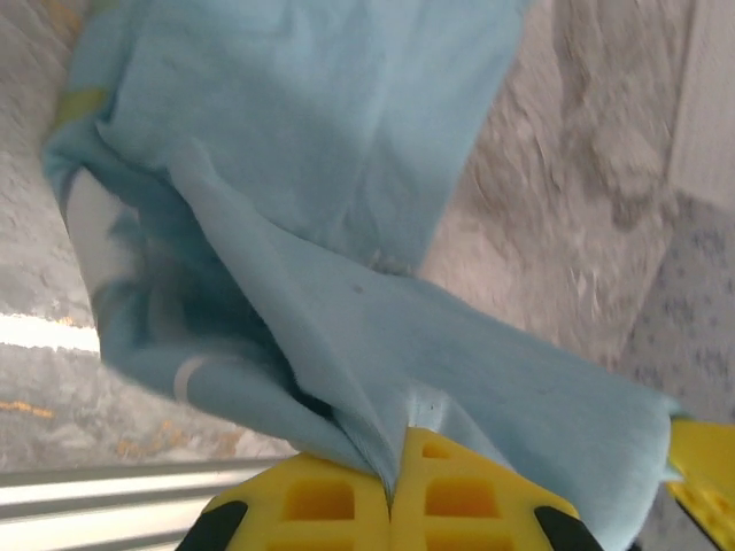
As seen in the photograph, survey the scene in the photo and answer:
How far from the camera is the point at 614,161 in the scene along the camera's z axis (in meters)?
0.48

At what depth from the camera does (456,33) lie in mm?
277

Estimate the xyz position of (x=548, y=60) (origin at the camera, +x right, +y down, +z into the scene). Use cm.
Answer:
(13.8, -17.0, 35.1)

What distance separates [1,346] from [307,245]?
0.14 meters

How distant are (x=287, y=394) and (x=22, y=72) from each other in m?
0.17

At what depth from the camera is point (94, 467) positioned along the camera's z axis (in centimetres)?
22.4

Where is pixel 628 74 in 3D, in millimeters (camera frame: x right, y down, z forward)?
(250, -198, 436)

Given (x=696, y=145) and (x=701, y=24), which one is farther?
(x=696, y=145)

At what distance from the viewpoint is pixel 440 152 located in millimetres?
299

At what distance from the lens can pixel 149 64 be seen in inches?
7.03

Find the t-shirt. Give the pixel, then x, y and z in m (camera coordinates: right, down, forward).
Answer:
[345, 150], at (-0.015, -0.069, 0.247)

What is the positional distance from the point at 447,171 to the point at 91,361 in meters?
0.24

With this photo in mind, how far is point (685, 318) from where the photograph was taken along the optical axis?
0.68 metres

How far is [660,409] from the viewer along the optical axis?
0.19 meters

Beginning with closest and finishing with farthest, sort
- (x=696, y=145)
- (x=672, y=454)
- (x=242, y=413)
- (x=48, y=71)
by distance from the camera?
(x=242, y=413) < (x=48, y=71) < (x=672, y=454) < (x=696, y=145)

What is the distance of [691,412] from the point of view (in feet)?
2.12

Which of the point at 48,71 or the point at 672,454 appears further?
the point at 672,454

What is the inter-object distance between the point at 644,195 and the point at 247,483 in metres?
0.62
